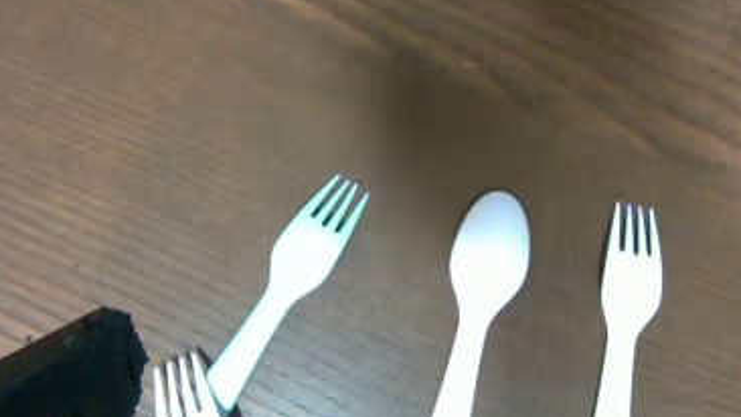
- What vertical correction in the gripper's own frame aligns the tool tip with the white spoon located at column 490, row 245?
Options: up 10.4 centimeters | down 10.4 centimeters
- down 10.4 centimeters
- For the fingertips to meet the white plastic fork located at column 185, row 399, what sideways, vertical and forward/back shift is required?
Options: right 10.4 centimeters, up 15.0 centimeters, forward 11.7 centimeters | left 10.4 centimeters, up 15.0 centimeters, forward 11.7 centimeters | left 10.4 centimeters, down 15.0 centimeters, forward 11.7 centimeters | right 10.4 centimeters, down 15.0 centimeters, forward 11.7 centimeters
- left 10.4 centimeters, down 15.0 centimeters, forward 11.7 centimeters
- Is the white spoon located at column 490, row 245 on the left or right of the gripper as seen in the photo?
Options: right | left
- right
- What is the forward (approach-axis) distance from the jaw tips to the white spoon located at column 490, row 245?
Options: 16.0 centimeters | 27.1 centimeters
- 16.0 centimeters
